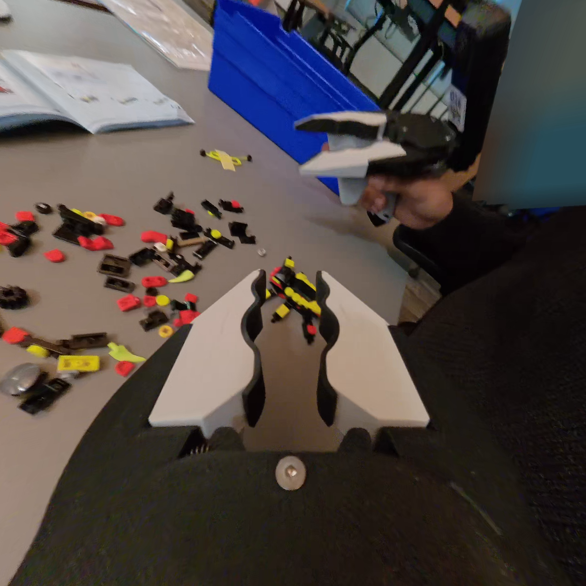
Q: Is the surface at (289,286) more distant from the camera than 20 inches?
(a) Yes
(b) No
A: (b) No
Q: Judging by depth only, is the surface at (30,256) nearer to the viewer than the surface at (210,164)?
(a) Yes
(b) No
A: (a) Yes
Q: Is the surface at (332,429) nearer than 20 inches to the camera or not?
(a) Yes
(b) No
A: (a) Yes
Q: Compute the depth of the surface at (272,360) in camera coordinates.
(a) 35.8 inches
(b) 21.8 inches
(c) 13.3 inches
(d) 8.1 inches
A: (d) 8.1 inches
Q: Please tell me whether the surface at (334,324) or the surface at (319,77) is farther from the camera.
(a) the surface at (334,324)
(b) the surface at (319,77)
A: (b) the surface at (319,77)
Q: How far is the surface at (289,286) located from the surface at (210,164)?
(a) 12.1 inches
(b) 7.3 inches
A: (b) 7.3 inches
